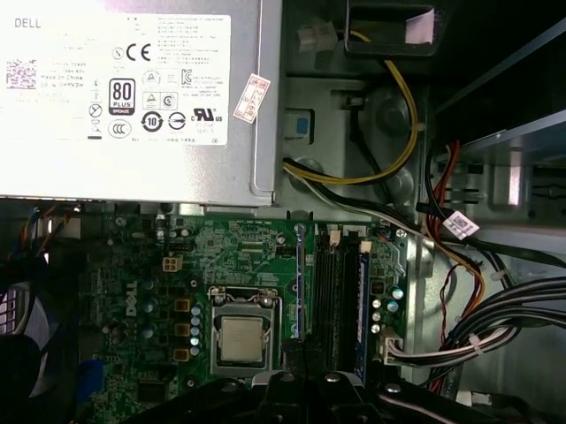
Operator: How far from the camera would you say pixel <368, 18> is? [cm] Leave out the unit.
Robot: 11.8
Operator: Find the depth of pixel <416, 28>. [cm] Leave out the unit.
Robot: 11.7
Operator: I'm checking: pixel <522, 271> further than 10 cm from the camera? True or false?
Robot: True
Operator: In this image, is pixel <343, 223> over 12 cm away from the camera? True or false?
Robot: True
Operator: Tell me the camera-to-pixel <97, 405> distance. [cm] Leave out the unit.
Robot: 26.0
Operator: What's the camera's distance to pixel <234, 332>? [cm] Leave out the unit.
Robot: 25.1
